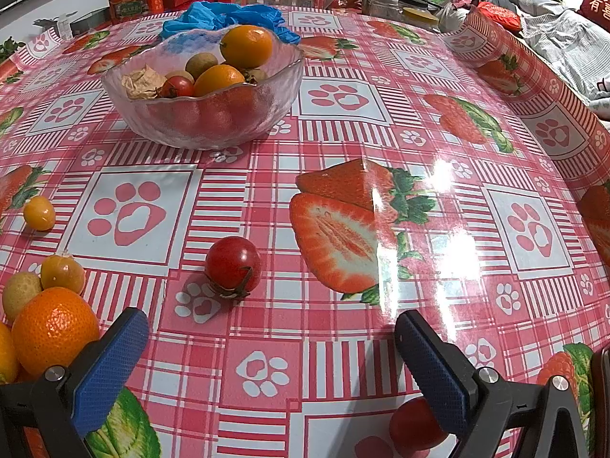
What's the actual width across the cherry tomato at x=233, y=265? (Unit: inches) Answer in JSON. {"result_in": 0.9}
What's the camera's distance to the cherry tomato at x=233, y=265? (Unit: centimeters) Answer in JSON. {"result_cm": 10.9}
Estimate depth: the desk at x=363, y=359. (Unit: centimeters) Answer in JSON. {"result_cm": 10.5}
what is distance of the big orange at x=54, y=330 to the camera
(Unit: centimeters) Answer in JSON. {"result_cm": 7.8}
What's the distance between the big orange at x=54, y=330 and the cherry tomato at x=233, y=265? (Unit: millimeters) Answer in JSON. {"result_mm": 72}
